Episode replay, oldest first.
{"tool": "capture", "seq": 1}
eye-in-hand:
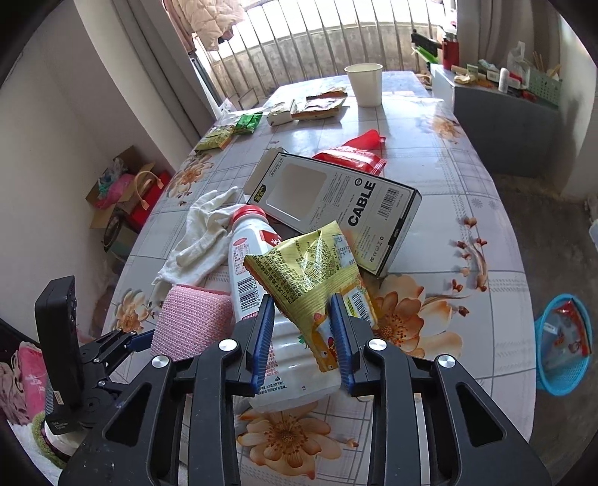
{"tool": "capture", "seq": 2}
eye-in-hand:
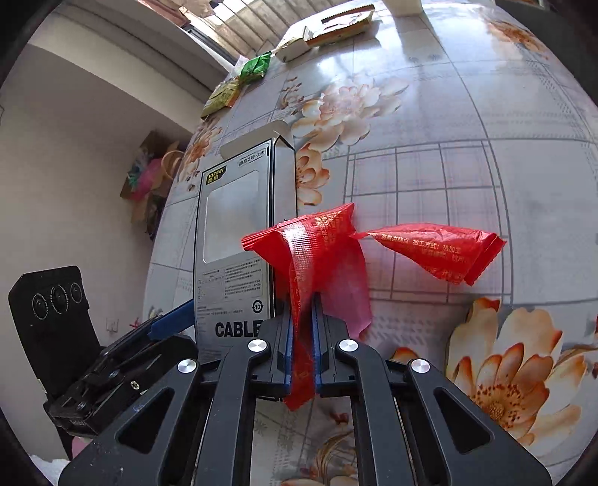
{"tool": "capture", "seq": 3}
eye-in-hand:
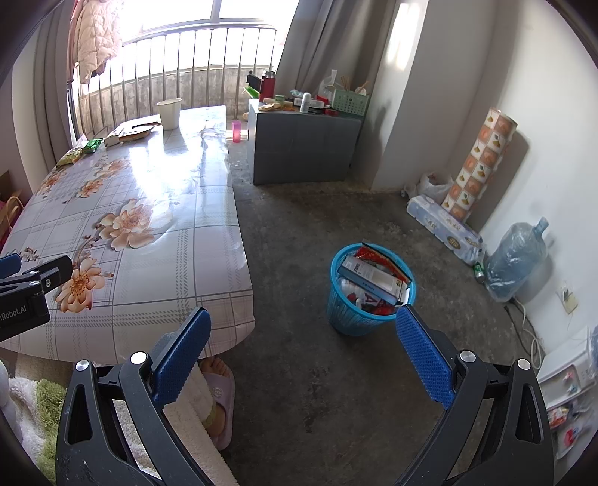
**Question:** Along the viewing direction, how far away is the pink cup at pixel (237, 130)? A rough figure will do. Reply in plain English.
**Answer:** Estimated at 63 inches.

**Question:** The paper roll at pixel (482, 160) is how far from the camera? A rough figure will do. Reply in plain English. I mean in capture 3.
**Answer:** 35 inches from the camera.

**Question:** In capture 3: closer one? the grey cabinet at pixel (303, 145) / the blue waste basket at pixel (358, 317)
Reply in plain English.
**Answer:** That would be the blue waste basket.

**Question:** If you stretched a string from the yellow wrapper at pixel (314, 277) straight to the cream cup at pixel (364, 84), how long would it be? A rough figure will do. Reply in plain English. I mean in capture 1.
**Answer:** Close to 16 inches.

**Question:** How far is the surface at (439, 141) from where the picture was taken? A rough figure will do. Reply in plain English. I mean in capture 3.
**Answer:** It's 46 inches away.

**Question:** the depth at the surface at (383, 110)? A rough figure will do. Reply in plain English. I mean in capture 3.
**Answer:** Somewhere near 42 inches.

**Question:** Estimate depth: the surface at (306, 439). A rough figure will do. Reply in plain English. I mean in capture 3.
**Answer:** That's 18 inches.

